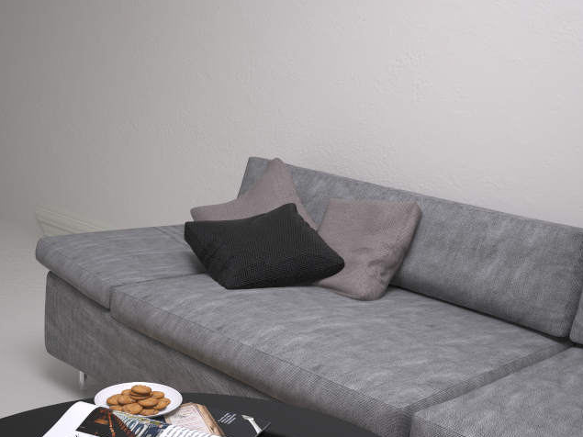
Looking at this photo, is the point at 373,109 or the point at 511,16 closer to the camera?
the point at 511,16

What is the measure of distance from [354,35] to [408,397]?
5.93 feet

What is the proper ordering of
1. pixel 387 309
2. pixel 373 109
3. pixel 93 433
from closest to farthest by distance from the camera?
pixel 93 433, pixel 387 309, pixel 373 109

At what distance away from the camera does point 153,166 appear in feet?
13.7

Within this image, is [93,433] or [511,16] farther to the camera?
[511,16]

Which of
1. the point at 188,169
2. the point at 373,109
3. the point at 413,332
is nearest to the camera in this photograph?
the point at 413,332

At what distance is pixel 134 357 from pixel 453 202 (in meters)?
1.11

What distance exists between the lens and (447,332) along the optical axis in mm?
2240

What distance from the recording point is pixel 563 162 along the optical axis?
8.68 ft

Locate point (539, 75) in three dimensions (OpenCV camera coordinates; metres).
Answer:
(0.83, -0.48, 2.69)

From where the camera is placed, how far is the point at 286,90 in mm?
3501

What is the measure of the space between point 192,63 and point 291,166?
3.42 ft

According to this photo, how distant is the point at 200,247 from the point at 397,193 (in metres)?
0.69

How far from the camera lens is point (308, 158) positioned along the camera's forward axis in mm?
3443

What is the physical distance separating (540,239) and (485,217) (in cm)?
21

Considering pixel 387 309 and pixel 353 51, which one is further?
pixel 353 51

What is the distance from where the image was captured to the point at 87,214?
4638 millimetres

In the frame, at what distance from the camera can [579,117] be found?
102 inches

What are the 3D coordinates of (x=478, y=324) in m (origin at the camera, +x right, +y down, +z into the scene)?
(0.55, 0.31, 2.36)

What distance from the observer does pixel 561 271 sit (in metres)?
2.30

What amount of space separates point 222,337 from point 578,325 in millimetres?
1010

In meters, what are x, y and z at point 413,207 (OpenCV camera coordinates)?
(0.39, -0.03, 2.61)

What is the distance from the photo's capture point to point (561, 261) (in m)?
2.30
